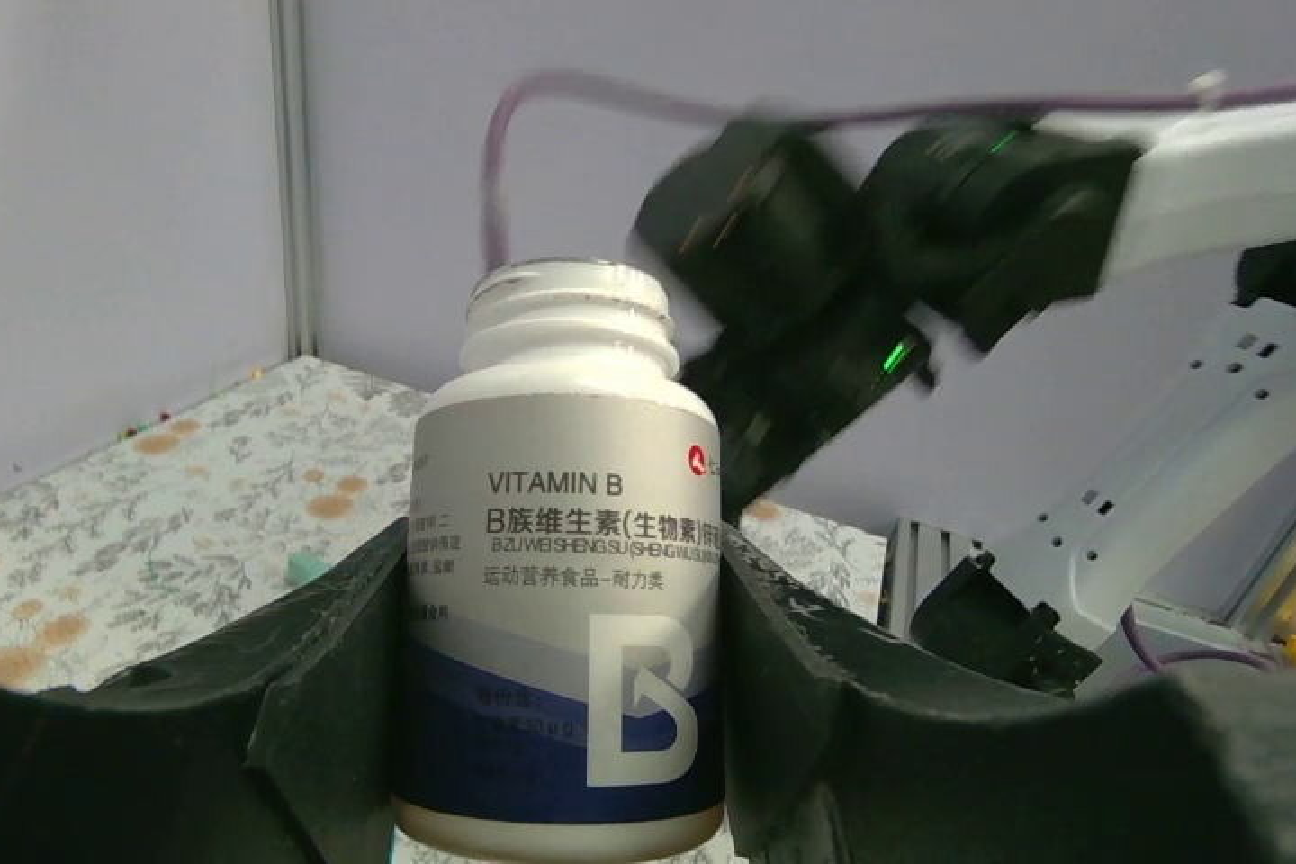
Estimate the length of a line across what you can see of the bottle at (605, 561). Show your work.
Physical span ≈ 4.5 cm
Endpoints: (407, 561), (719, 561)
Span in the image = 719 − 407 = 312 px
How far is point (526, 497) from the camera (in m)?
0.104
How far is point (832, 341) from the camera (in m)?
0.280
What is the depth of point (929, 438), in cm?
74.8
